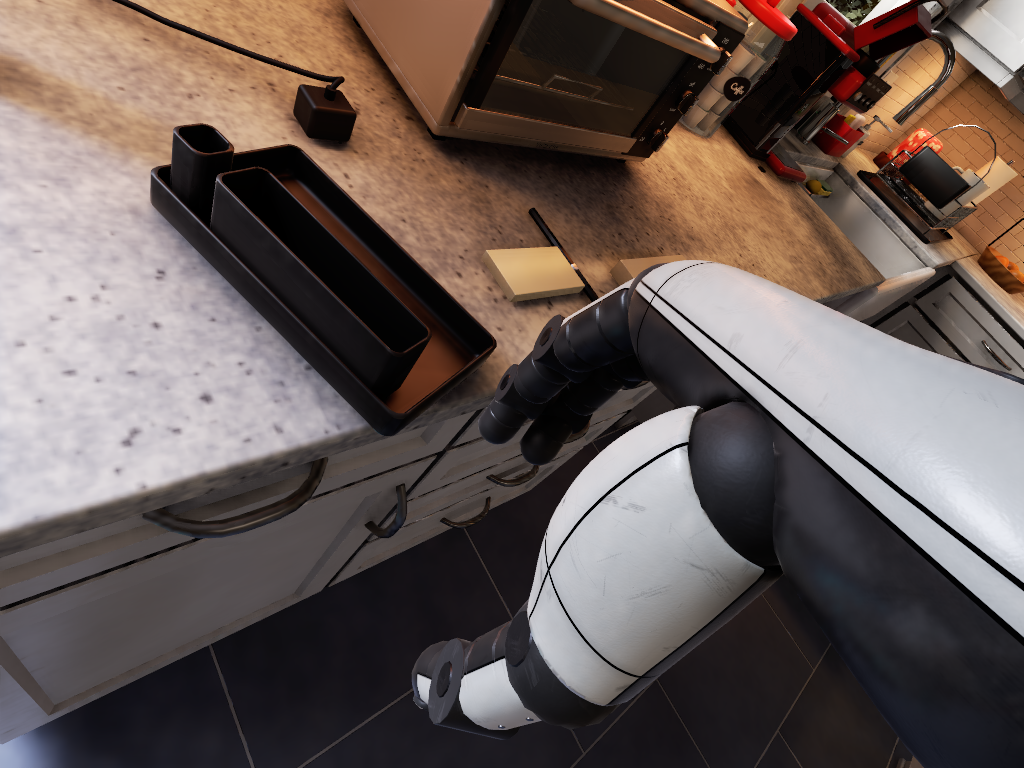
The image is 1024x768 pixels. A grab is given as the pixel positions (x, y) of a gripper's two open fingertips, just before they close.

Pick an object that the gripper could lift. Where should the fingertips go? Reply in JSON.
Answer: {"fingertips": [[281, 98], [367, 126]]}

